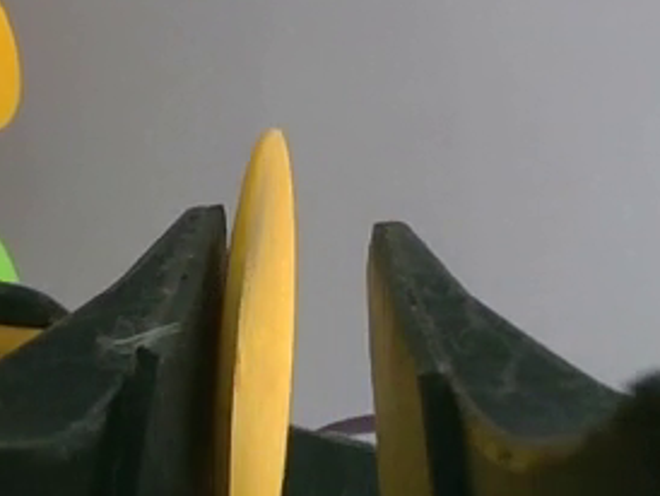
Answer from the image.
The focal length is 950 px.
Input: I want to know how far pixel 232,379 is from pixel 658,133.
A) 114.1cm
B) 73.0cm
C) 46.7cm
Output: B)
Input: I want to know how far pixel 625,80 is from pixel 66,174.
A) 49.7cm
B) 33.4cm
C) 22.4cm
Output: A)
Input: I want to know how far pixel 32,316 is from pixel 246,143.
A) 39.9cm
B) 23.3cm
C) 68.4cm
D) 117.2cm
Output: C)
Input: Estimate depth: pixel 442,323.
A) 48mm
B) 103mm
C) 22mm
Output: B)
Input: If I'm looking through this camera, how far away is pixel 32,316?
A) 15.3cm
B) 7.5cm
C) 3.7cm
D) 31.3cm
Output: A)
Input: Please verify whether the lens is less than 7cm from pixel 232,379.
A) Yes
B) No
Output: B)
